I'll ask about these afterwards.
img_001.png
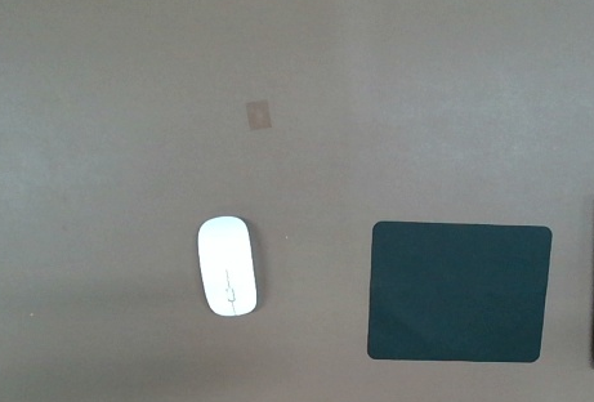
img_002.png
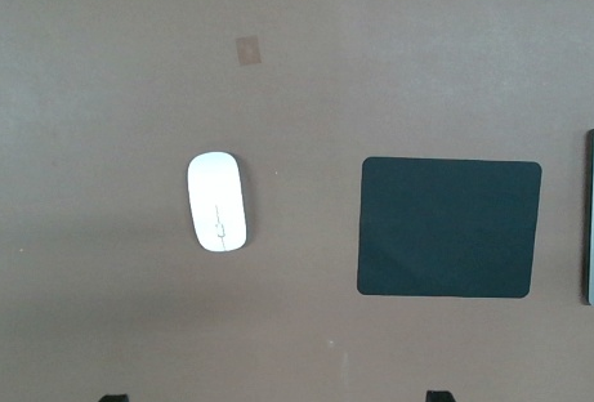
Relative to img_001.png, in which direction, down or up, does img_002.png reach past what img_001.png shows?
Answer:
Down.
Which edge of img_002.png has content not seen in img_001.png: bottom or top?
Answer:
Bottom.
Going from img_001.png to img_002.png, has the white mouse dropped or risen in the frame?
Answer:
Risen.
